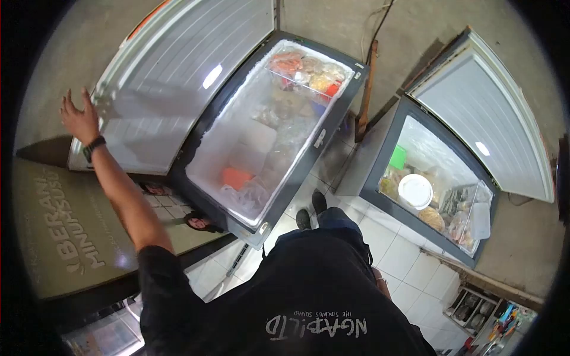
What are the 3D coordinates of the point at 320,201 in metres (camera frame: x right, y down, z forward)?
(0.232, 0.176, 1.442)

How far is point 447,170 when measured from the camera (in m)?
0.93

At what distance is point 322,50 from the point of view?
81.6cm

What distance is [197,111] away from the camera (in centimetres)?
72.7

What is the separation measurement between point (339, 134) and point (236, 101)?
880 millimetres

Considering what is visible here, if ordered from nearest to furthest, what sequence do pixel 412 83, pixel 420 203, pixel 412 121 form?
pixel 412 83 < pixel 412 121 < pixel 420 203

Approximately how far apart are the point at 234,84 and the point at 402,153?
1085 mm

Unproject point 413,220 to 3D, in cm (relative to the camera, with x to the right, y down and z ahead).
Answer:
(57.6, 19.5, 70.6)

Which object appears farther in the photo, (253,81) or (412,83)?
(253,81)

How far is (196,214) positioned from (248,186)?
37.1 centimetres

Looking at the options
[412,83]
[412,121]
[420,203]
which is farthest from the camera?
[420,203]

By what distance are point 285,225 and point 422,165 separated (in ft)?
3.77

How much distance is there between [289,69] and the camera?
831mm

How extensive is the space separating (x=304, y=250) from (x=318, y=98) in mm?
767

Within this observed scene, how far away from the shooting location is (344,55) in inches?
31.67

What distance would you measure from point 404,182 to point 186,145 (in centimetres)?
124.7

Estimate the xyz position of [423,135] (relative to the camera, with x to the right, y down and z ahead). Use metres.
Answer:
(0.758, -0.249, 0.825)

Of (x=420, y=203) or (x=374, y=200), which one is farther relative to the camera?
(x=420, y=203)

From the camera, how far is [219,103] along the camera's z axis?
2.634ft

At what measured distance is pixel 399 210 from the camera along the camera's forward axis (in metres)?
0.72

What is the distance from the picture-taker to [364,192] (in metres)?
0.74

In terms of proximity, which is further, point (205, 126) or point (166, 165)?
point (205, 126)

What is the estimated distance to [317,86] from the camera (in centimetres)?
82.8
